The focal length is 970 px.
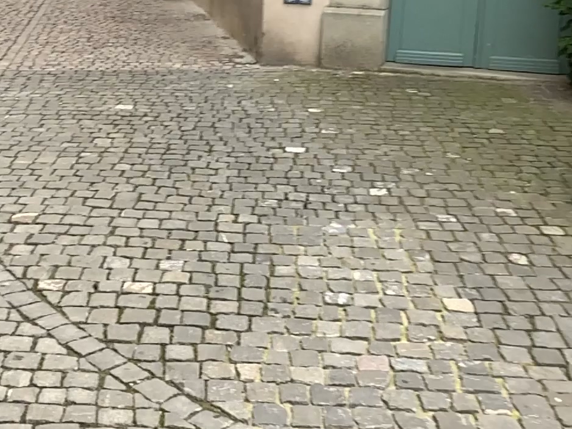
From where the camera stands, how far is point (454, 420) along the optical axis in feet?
9.53

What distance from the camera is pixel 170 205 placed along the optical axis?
449 centimetres

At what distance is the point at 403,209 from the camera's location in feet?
15.0

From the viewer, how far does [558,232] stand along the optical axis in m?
4.40

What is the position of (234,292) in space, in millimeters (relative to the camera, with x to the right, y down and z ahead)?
(-192, 286, 3622)

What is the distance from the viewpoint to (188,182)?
482cm

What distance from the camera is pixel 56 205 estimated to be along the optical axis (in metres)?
4.42

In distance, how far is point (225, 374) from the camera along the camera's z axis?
3042 millimetres

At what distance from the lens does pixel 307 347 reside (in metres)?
3.25

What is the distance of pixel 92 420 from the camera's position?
107 inches
